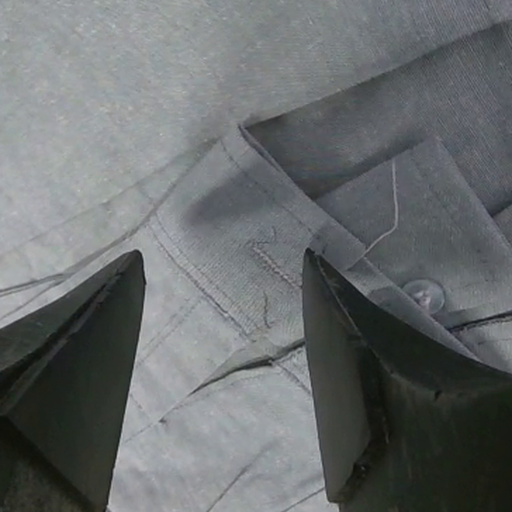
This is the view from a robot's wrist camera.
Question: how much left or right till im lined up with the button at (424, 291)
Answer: right: 2.2 inches

